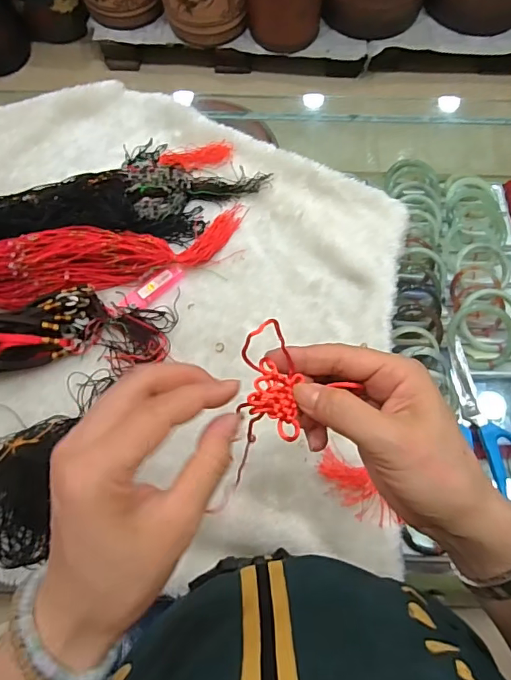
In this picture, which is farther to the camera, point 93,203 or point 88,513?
point 93,203

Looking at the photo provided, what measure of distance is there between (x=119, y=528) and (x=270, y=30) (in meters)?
1.741

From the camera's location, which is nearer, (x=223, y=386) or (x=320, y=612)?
(x=223, y=386)

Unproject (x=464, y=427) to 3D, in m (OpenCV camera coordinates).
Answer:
(0.215, 0.086, 0.495)

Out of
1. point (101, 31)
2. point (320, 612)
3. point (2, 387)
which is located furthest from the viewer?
point (101, 31)

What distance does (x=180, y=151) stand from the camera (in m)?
0.584

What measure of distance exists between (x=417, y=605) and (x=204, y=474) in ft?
0.713

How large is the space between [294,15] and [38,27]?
971 mm

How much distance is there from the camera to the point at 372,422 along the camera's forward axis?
249 mm

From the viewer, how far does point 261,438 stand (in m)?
0.492

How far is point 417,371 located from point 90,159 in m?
0.519

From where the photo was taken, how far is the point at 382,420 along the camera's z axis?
25.0 cm

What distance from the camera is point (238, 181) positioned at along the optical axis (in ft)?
1.873

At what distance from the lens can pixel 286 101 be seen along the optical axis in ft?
5.150

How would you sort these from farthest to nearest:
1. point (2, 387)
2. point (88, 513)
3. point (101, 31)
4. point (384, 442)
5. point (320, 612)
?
point (101, 31) → point (2, 387) → point (320, 612) → point (384, 442) → point (88, 513)

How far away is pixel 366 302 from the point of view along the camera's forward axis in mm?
530

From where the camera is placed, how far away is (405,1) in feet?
4.709

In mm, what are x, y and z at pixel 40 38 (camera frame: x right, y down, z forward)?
(-816, -1157, 1717)

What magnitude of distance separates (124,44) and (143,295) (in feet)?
5.253

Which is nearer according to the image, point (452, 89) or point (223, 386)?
point (223, 386)

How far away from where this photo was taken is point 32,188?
22.78 inches

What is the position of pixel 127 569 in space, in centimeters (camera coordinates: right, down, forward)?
(-5.5, 9.8, 22.5)

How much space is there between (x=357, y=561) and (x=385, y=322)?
23.6cm
